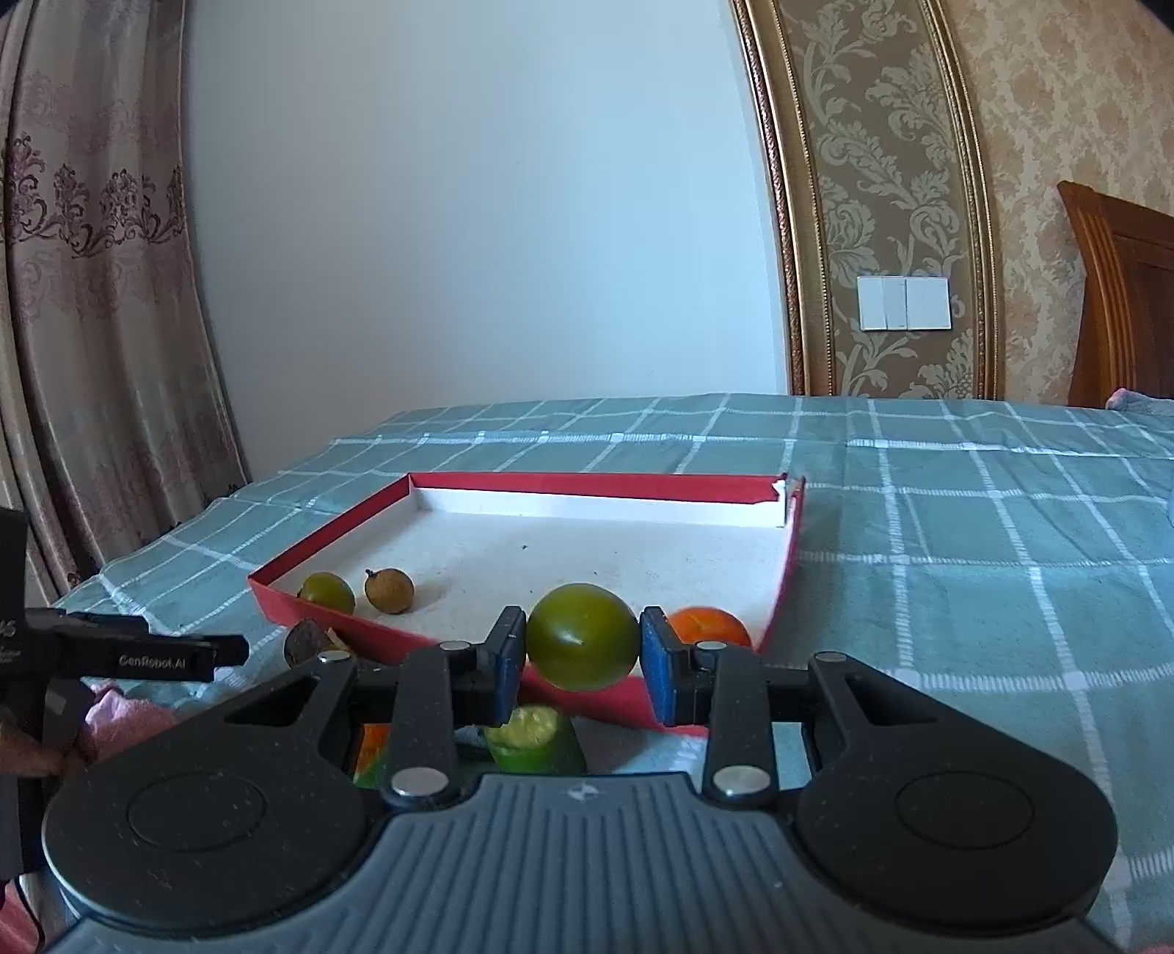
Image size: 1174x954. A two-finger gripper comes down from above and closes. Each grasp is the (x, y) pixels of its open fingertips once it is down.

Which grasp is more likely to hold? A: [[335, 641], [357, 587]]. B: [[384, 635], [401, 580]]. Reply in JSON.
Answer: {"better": "B", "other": "misses"}

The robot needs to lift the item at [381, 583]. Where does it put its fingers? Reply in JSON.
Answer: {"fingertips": [[337, 618], [453, 588]]}

